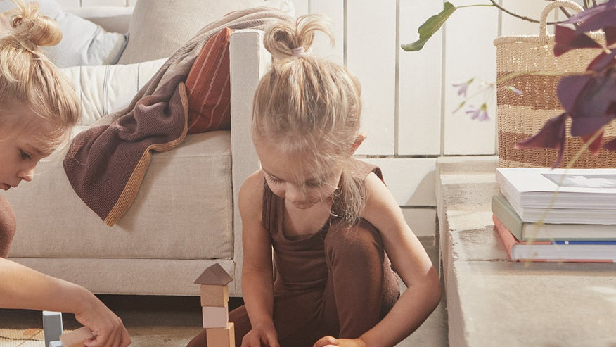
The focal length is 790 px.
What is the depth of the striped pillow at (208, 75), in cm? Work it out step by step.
Edge pixels: (211, 36), (210, 131)
True span ≈ 21.5 cm
Apparent span = √((211 - 210)² + (131 - 36)²) = 95 px
Distance from the camera = focal length · true span / apparent span = 790 · 21.5 / 95 = 178.8 cm
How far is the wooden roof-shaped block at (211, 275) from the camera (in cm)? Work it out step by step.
Edge pixels: (194, 280), (232, 280)
True span ≈ 5.5 cm
Apparent span = 232 - 194 = 38 px
Distance from the camera = focal length · true span / apparent span = 790 · 5.5 / 38 = 114.3 cm
